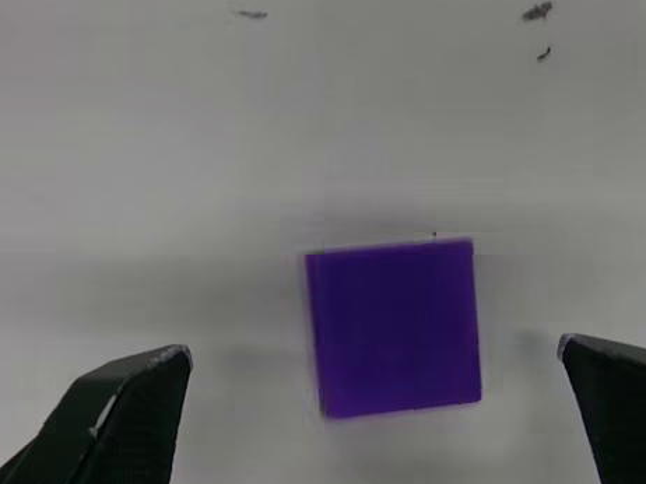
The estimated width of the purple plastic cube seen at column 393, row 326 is 0.03 meters.
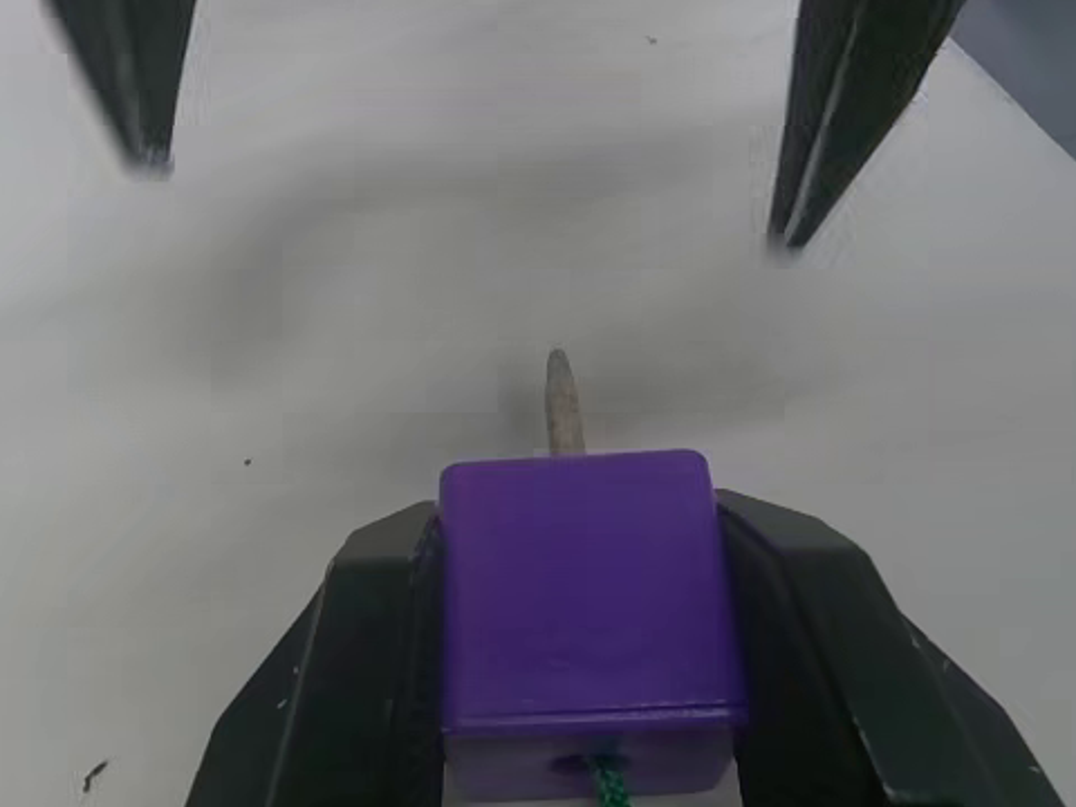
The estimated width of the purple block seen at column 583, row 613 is 0.03 meters.
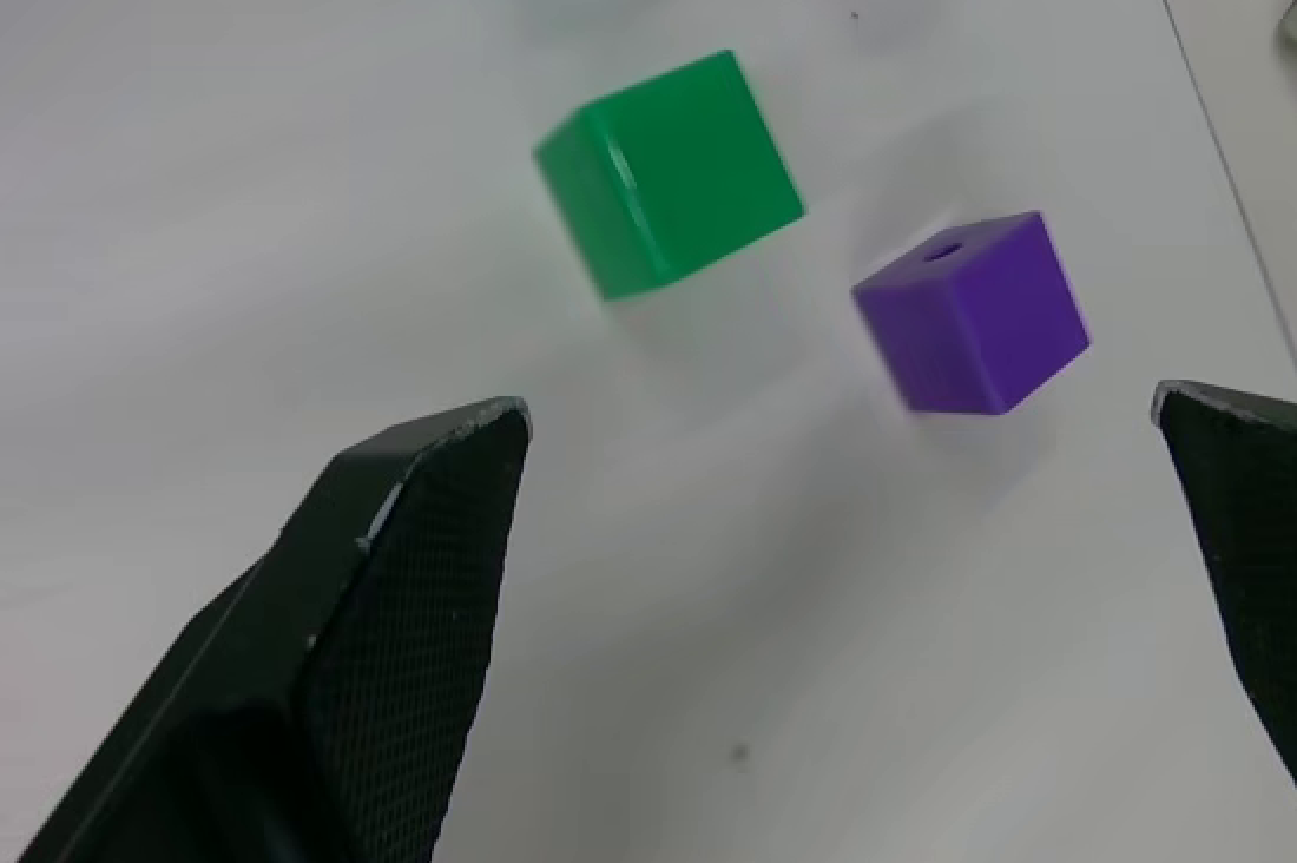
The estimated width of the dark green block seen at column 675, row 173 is 0.04 meters.
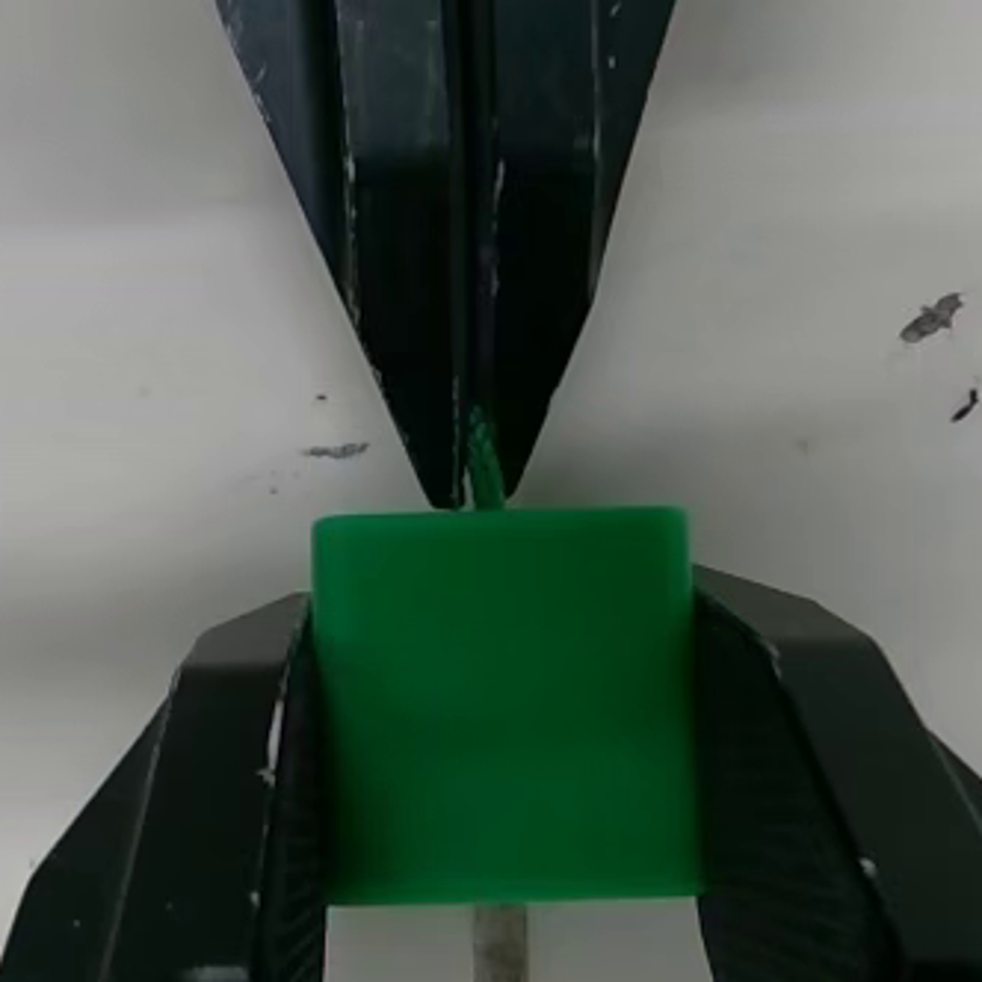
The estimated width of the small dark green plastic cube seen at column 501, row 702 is 0.03 meters.
